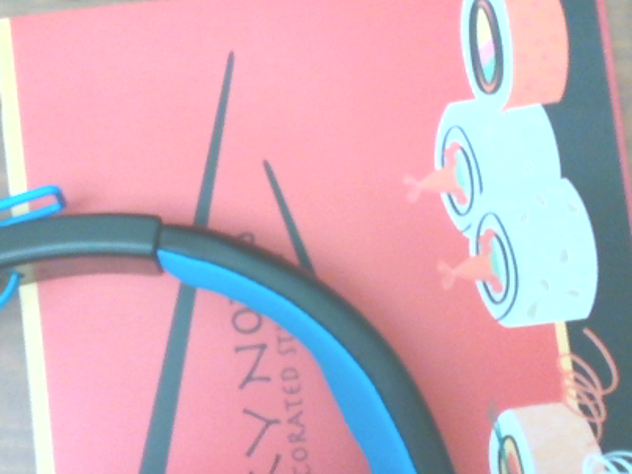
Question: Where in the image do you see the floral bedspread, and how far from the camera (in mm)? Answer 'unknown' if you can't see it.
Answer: unknown

